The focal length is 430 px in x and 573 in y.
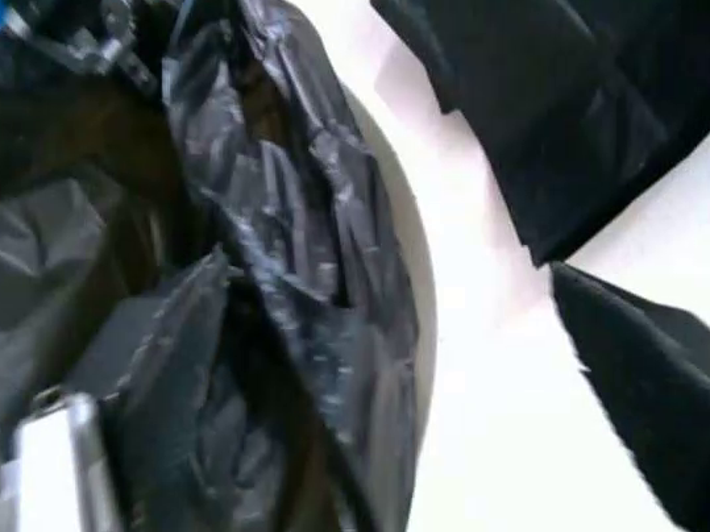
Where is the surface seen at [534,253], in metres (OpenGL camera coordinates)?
(0.159, 0.008, -0.388)

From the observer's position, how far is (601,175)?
354 mm

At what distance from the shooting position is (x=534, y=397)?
1.563 feet

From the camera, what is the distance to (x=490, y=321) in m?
0.493

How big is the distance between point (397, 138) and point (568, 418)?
30.1 cm

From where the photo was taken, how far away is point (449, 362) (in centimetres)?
52.6

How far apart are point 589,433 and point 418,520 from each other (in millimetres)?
241

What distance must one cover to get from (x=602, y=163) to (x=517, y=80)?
10.6cm

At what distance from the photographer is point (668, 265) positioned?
394mm

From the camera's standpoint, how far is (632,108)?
0.341m

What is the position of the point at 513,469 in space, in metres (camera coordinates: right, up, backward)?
(0.182, -0.176, -0.500)

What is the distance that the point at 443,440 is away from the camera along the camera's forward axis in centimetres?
54.5

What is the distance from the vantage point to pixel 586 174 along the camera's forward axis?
36.5cm

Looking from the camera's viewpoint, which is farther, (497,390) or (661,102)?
(497,390)

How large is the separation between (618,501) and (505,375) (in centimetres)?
13.9

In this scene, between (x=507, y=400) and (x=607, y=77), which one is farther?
(x=507, y=400)

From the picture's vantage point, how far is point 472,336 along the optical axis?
507 millimetres

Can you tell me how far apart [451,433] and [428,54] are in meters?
0.336

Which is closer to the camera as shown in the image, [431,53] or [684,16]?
[684,16]

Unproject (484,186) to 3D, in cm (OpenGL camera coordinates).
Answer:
(14.1, 6.6, -47.8)

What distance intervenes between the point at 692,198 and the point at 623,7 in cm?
13.8
